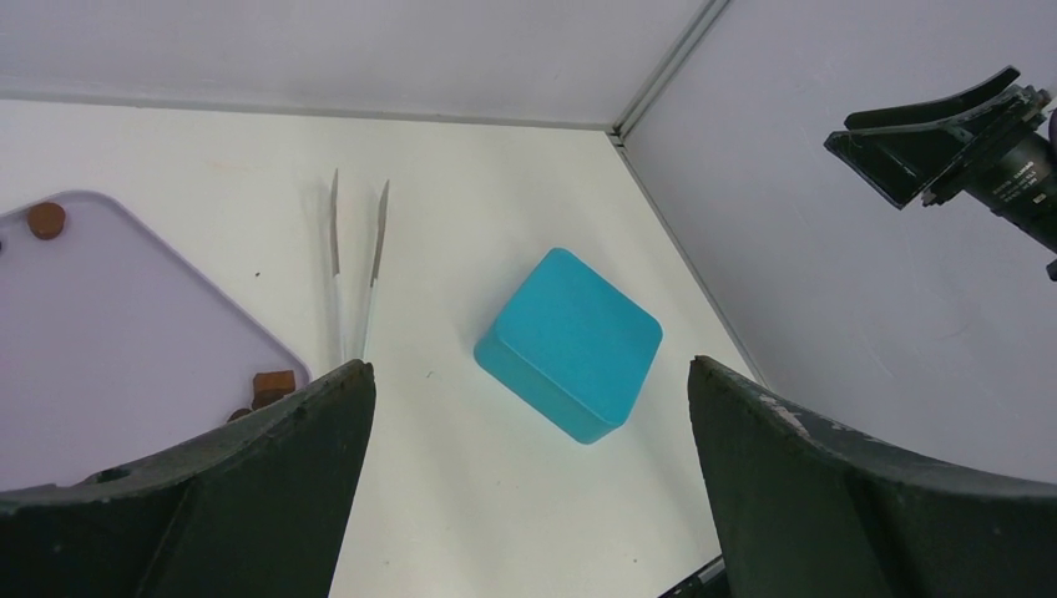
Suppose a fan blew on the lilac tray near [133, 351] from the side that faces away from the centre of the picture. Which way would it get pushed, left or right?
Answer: right
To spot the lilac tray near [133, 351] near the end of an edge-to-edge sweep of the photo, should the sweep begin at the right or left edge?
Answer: right
